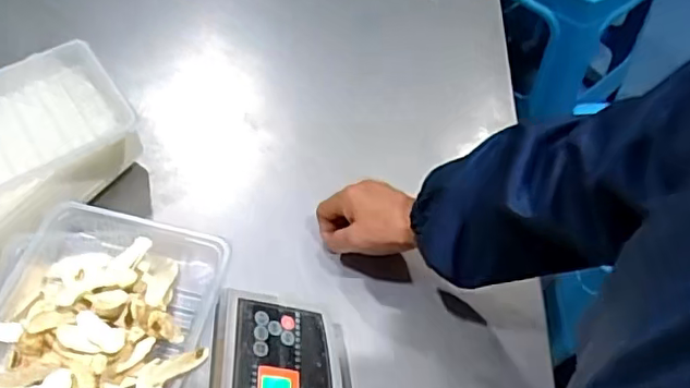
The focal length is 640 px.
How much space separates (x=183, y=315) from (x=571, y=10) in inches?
43.22

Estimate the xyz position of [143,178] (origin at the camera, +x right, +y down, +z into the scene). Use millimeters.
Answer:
(-215, -17, 667)

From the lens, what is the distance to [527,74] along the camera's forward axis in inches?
70.88

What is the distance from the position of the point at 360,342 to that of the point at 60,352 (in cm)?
26.4

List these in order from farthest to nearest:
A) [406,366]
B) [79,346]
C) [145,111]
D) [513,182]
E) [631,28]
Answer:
[631,28] > [145,111] > [406,366] > [513,182] > [79,346]

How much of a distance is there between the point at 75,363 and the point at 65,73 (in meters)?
0.339

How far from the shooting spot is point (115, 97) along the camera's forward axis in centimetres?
59.9

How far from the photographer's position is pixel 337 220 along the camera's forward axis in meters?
0.601

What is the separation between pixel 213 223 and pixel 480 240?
0.269m

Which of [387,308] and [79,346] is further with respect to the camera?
[387,308]

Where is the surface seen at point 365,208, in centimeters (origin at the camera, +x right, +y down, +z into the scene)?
(1.8, 1.3, 56.6)

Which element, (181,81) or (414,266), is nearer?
(414,266)

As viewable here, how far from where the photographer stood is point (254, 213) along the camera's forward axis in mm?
656

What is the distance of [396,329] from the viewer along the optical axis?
1.909 ft

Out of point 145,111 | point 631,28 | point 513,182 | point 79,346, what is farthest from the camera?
point 631,28

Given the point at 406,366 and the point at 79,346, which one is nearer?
the point at 79,346

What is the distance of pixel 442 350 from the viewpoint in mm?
572

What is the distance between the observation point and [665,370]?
9.32 inches

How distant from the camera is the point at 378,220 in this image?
55.7 centimetres

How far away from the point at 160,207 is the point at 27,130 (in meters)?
0.151

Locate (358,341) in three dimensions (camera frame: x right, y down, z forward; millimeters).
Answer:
(11, 132, 577)

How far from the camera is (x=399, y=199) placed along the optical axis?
1.871 feet

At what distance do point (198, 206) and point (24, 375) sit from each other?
0.915 feet
